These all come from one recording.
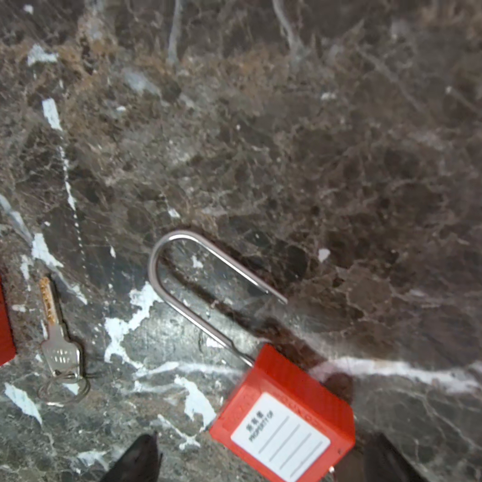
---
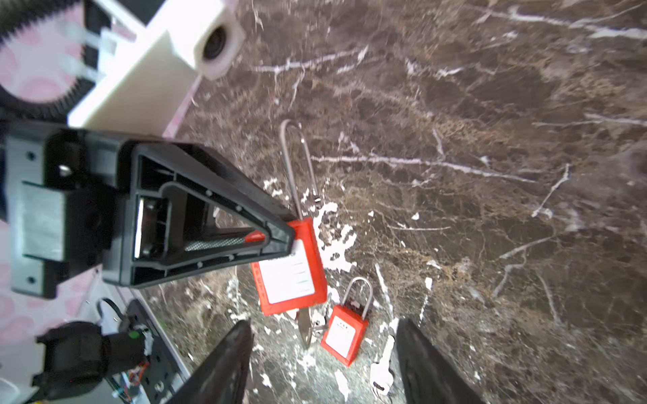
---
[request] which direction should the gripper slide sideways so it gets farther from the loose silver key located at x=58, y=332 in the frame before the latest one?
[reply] right
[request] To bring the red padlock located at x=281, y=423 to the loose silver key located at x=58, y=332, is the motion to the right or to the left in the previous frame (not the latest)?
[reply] left
